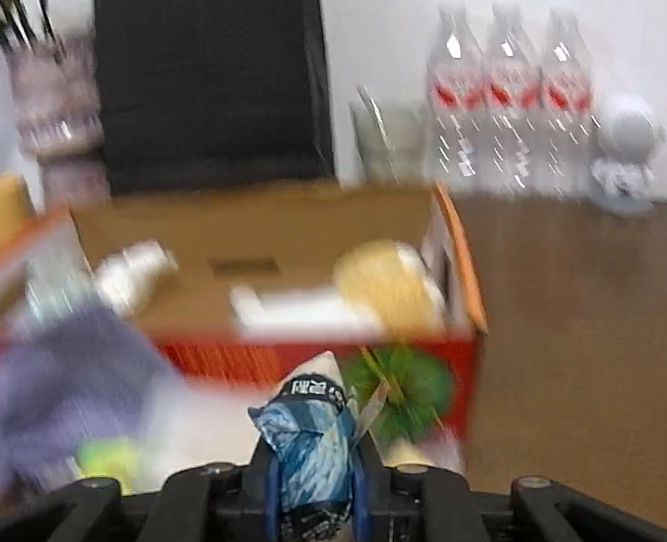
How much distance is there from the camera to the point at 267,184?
1.966ft

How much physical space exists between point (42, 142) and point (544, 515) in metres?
0.69

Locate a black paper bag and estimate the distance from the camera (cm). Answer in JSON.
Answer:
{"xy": [210, 57], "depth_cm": 55.8}

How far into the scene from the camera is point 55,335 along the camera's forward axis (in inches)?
8.77

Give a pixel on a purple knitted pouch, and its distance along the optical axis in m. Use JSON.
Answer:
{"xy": [64, 394], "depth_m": 0.248}

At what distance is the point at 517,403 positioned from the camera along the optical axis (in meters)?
0.29

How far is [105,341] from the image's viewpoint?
226 millimetres

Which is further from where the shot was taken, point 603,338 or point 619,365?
point 603,338

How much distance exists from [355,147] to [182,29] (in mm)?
254

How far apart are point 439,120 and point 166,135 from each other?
30.4cm

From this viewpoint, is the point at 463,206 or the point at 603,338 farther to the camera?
the point at 463,206

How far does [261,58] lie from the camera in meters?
0.55

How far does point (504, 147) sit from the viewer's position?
61.8cm

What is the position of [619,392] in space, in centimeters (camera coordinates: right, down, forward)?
(16.8, 6.8, 29.4)

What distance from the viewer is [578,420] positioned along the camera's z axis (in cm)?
27.6

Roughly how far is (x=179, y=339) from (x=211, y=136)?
15.62 inches

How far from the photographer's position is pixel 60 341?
0.737 feet

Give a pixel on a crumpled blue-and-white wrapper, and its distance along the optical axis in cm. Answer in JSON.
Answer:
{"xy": [308, 450], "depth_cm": 10.9}

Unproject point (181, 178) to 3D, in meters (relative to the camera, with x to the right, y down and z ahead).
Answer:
(-0.169, -0.106, 0.613)

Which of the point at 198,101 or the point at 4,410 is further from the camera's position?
the point at 198,101
